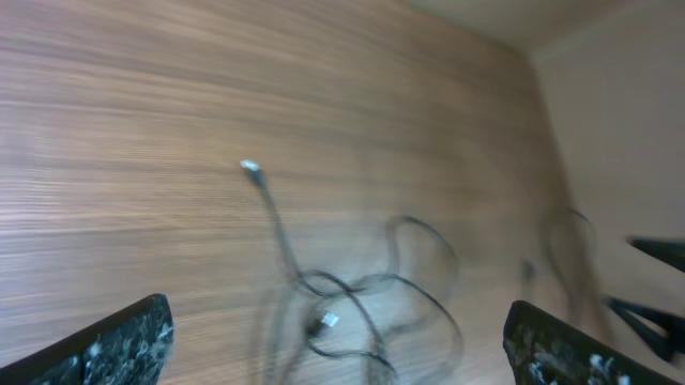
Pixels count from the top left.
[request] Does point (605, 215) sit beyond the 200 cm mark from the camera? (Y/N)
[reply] N.
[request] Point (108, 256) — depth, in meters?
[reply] Maybe 0.284 m.
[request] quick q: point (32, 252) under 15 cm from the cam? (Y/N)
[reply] N.
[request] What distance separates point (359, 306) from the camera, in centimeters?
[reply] Around 40.1 cm.
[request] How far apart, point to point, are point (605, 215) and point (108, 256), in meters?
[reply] Roughly 0.882 m in a straight line.
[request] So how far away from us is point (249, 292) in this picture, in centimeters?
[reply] Approximately 33.8 cm.
